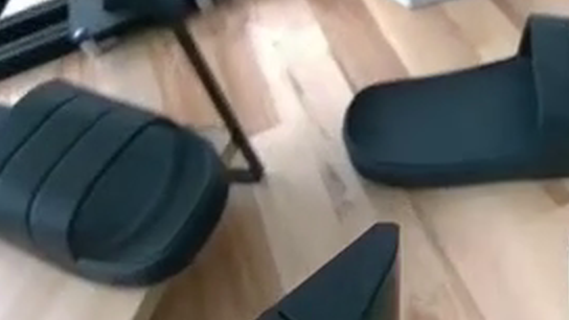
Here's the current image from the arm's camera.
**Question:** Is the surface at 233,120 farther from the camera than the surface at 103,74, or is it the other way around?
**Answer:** The surface at 103,74

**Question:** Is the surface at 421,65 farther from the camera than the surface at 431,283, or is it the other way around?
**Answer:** The surface at 421,65

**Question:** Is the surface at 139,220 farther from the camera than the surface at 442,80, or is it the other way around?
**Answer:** The surface at 442,80

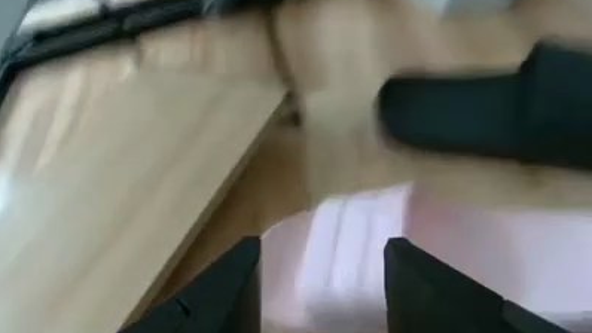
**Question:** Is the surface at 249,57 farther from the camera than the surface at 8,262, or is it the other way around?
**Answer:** The surface at 249,57

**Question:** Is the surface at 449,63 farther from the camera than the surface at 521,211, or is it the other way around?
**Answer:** The surface at 449,63

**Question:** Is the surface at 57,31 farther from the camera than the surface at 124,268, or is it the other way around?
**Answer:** The surface at 57,31

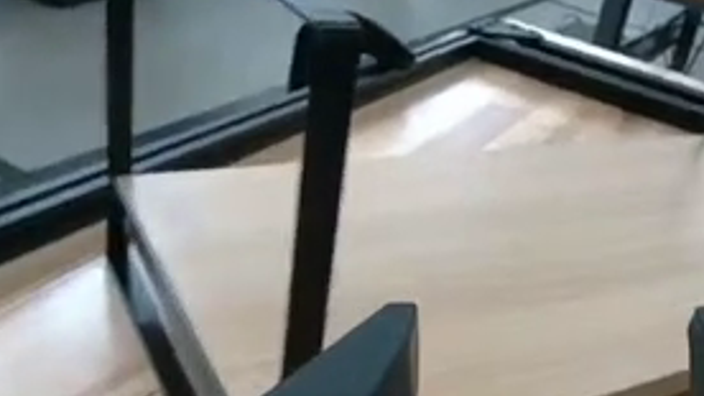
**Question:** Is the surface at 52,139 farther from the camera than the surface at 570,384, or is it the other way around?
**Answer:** The surface at 52,139

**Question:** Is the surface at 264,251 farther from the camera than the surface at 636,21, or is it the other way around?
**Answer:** The surface at 636,21

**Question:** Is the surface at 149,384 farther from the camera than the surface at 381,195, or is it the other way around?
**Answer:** The surface at 381,195

